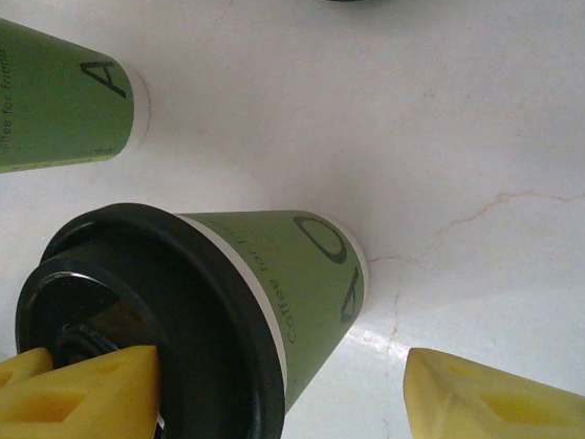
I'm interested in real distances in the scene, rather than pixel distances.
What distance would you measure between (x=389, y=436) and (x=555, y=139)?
152mm

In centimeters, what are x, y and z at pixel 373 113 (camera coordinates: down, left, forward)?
(-4.7, -3.6, 18.5)

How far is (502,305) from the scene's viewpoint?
0.553 ft

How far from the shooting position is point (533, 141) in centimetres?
15.6

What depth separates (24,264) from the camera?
1.188 ft

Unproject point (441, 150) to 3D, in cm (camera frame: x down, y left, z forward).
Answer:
(-2.9, -6.2, 17.3)

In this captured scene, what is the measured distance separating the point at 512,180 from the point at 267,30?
13.4cm

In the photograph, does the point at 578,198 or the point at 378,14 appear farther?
the point at 378,14

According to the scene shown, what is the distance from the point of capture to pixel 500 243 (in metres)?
0.166

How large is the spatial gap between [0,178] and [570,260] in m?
0.432

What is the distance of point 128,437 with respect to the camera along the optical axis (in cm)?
7.5

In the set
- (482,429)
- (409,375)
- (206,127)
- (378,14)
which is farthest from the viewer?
(206,127)

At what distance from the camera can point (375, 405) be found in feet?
0.666

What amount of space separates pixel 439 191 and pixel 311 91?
0.076 m

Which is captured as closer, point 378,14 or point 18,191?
point 378,14

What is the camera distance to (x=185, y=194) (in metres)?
0.250

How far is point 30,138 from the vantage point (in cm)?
18.5

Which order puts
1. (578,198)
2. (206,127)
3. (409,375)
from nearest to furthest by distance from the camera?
(409,375) < (578,198) < (206,127)

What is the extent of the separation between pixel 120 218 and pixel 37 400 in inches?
1.97

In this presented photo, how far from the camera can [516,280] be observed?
0.165 metres

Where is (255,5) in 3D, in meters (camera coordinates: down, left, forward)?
(-0.109, 0.019, 0.209)

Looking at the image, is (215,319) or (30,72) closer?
(215,319)

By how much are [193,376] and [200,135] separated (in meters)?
0.174
